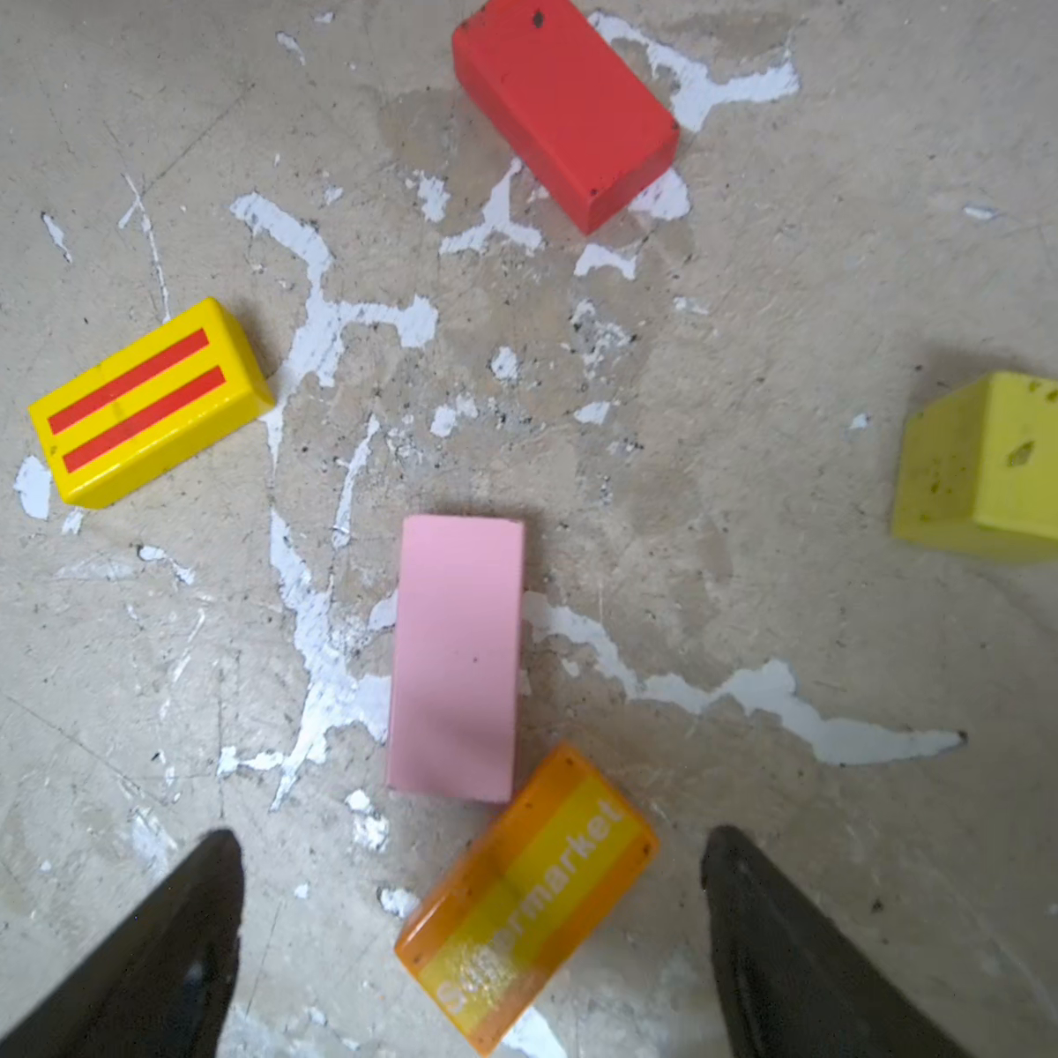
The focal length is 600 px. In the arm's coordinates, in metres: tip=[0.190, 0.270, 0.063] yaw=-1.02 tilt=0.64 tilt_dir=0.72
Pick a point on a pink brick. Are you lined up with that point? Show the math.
Pink brick: at (457, 654)
Spot straight below the gripper: (487, 796)
Gap right in the picture ~ -0.007 m
Gap up in the picture ~ 0.029 m
Picture right, in the arm's axes = (cos(yaw), sin(yaw)) = (cos(-1.02), sin(-1.02)) = (0.523, -0.852)
Picture up, in the arm's axes = (-sin(yaw), cos(yaw)) = (0.852, 0.523)
Move = gap right * picture right + gap up * picture up = -0.007 * (0.523, -0.852) + 0.029 * (0.852, 0.523) = (0.021, 0.021) m
New position = tip + move = (0.190, 0.270) + (0.021, 0.021) = (0.211, 0.291) m
Length of the move = sqrt(0.021**2 + 0.021**2) = 0.030 m
Lined up (within 0.02 m)? 0.030 >= 0.02, so no
